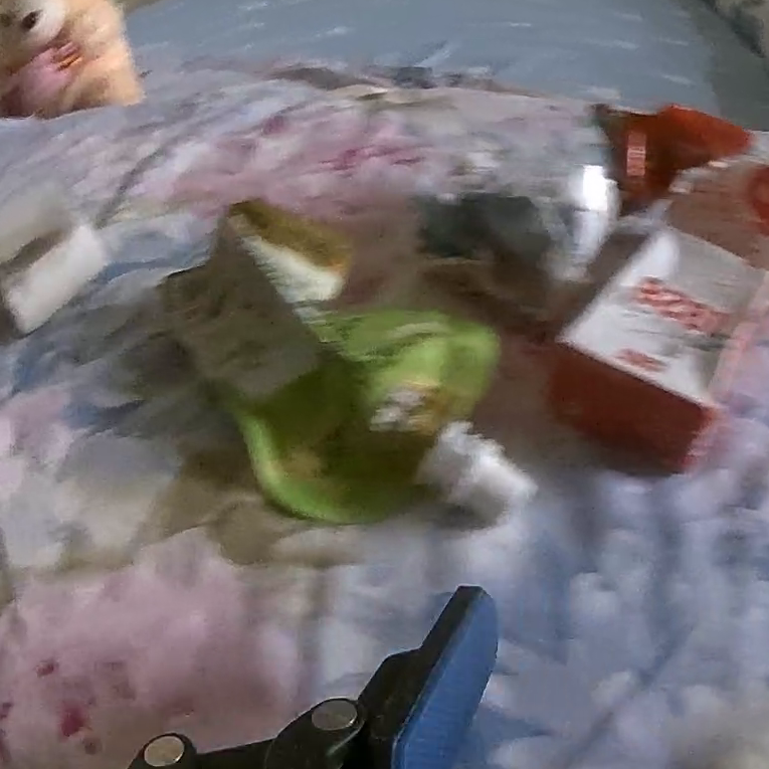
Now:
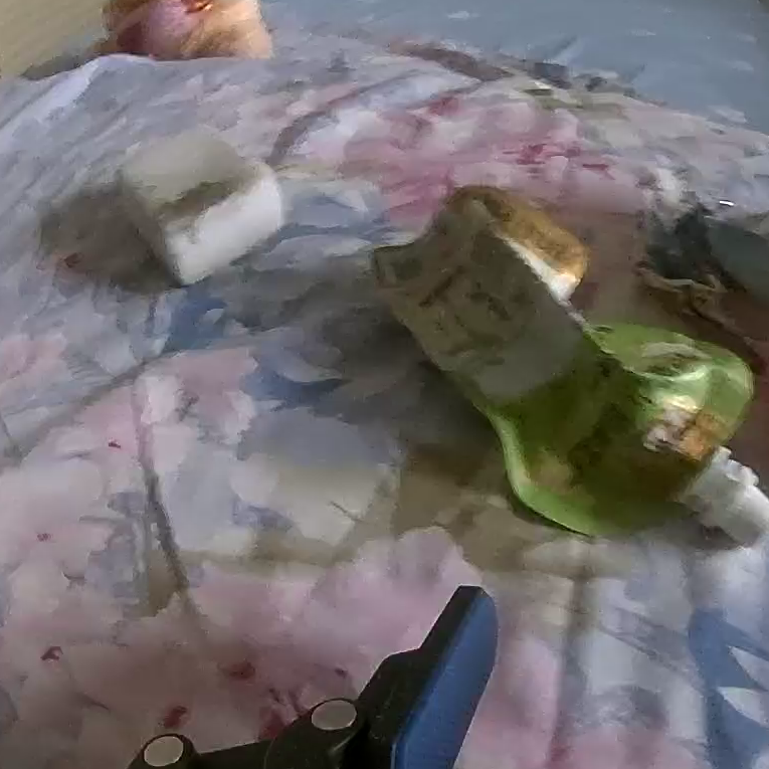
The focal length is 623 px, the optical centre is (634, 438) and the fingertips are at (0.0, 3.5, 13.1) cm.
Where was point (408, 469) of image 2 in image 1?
[184, 476]
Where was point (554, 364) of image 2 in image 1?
[304, 360]
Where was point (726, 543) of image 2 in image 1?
[473, 521]
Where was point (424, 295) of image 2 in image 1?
[204, 311]
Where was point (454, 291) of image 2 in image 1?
[230, 303]
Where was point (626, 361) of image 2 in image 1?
[351, 347]
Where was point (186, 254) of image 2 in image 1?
[22, 306]
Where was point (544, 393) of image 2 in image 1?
[294, 390]
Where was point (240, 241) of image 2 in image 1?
[68, 286]
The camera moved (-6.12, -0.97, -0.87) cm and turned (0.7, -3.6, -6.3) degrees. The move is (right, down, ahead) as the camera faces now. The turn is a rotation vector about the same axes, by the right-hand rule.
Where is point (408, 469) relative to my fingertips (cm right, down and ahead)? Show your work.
Same point in image 1: (184, 476)
Lens distortion: too large to triangulate
Depth ≈ 16.4 cm
Right of the camera ≈ -6.2 cm
Down from the camera ≈ 0.9 cm
From the fingertips = (right, down, depth) − fingertips = (-6.2, 0.9, 16.4) − (0.0, 3.5, 13.1) = (-6.2, -2.6, 3.3) cm
Would closing now pinch that exact spot? no
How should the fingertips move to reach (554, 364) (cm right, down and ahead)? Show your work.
Same point in image 1: (304, 360)
Lens distortion: too large to triangulate
Depth ≈ 17.0 cm
Right of the camera = (x − centre x) × depth / focal length = (554 − 634) × 17.0 / 623 = -2.2 cm
Down from the camera = (y − centre y) × depth / focal length = (364 − 438) × 17.0 / 623 = -2.0 cm
From the fingertips = (right, down, depth) − fingertips = (-2.2, -2.0, 17.0) − (0.0, 3.5, 13.1) = (-2.2, -5.5, 3.9) cm
Would closing now pinch that exact spot? no
